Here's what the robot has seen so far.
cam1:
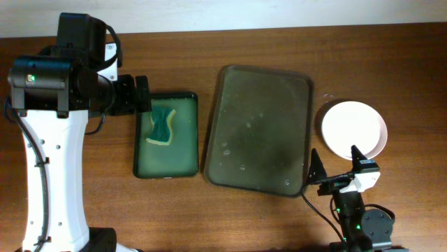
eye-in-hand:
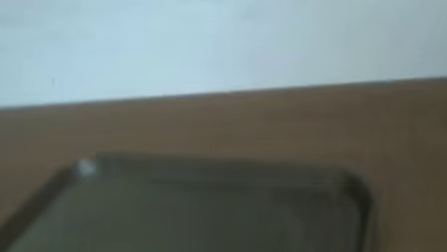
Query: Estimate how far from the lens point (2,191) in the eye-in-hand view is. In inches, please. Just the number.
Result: 21.5
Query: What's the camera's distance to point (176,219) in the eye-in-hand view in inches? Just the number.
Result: 18.1
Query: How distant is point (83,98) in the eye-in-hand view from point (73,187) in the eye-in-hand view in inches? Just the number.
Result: 8.0
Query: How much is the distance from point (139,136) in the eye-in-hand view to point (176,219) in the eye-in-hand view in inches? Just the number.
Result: 6.4
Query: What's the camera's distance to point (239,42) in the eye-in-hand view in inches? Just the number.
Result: 25.2
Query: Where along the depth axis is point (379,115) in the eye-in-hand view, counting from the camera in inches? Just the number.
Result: 22.4
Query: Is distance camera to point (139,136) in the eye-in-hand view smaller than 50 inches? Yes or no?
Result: Yes
